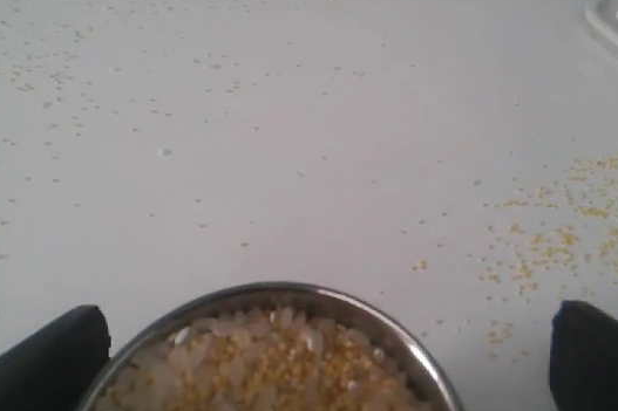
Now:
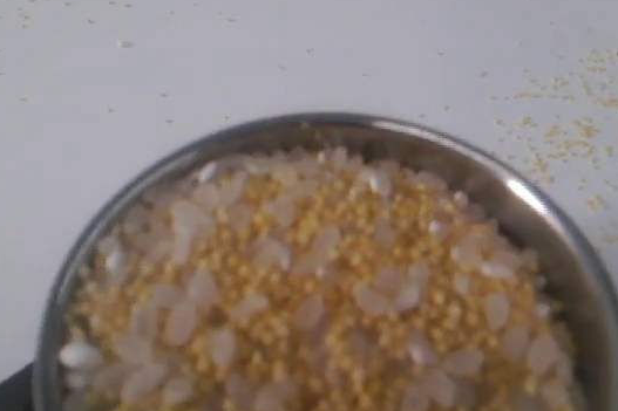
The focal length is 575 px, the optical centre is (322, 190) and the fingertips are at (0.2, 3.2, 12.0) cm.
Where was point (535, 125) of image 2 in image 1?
[522, 233]
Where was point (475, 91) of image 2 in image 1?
[469, 199]
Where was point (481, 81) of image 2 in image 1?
[474, 188]
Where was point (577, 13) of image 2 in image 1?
[563, 123]
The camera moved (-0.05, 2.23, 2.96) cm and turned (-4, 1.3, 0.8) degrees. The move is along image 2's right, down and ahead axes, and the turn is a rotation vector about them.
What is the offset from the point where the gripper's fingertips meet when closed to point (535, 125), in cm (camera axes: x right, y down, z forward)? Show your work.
Match in image 1: (522, 233)
Lens distortion: small
Corrected for the turn = (522, 233) rotated by (4, -1.3, -0.8) degrees = (507, 190)
Parallax in y = 190 - 125 = 65 px
Pixels from centre = 190 - 190 = 0 px
Depth = (focal length * move down - pixels from centre * move ahead) / parallax = (575 * 2.23 - 0 * 2.96) / 65 = (1282.25 - 0) / 65 = 1282.25 / 65 = 19.7 cm
Right of the camera = (x - centre x) * depth / focal length = (535 - 322) * 19.7 / 575 = 7.3 cm
Down from the camera = (y - centre y) * depth / focal length = (125 - 190) * 19.7 / 575 = -2.2 cm
Offset = (right, down, depth) - fingertips = (7.3, -2.2, 19.7) - (0.2, 3.2, 12.0) = (7.1, -5.4, 7.7) cm
Is that point where the fingertips would close? no
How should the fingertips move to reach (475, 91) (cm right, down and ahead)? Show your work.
Match in image 1: (469, 199)
Lens distortion: small
Corrected for the turn = (469, 199) rotated by (4, -1.3, -0.8) degrees = (455, 157)
Parallax in y = 157 - 91 = 66 px
Pixels from centre = 157 - 190 = -33 px
Depth = (focal length * move down - pixels from centre * move ahead) / parallax = (575 * 2.23 - (-33) * 2.96) / 66 = (1282.25 - (-97.68)) / 66 = 1379.93 / 66 = 20.9 cm
Right of the camera = (x - centre x) * depth / focal length = (475 - 322) * 20.9 / 575 = 5.6 cm
Down from the camera = (y - centre y) * depth / focal length = (91 - 190) * 20.9 / 575 = -3.6 cm
Offset = (right, down, depth) - fingertips = (5.6, -3.6, 20.9) - (0.2, 3.2, 12.0) = (5.4, -6.8, 8.9) cm
Is that point where the fingertips would close? no
